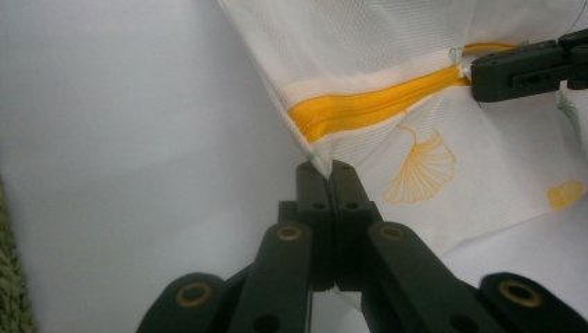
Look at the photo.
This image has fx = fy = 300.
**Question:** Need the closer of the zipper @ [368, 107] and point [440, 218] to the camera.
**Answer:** It's the zipper @ [368, 107].

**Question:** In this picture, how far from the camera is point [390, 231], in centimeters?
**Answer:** About 7.3 cm.

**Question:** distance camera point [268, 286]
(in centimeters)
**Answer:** It's roughly 5.6 cm from the lens.

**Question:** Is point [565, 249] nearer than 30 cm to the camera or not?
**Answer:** yes

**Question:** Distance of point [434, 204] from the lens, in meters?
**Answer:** 0.166 m, roughly.

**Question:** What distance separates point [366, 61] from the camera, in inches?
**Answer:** About 6.1 in from the camera.

